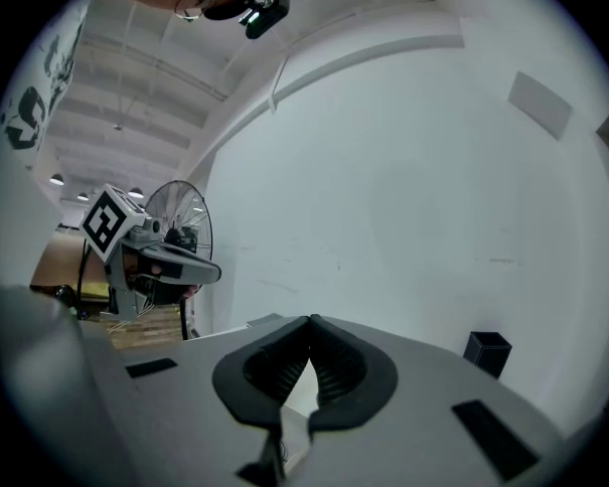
Compute the depth of point (395, 301) in camera coordinates. Answer in inches. -> 15.1 inches
Compute the norm of the vector from point (383, 288) to point (377, 130). Answer in inches. -> 21.9 inches
Tell me how far it is between point (395, 301) and point (402, 314). Answer in inches. -> 1.7 inches
what is distance of point (403, 251) to the camera
Answer in inches. -> 15.2 inches
What's the distance between point (331, 118) and point (403, 251), in inches? -> 25.6 inches
Is the distance from the camera to point (377, 130) greater than the distance to point (331, 118)? -> no
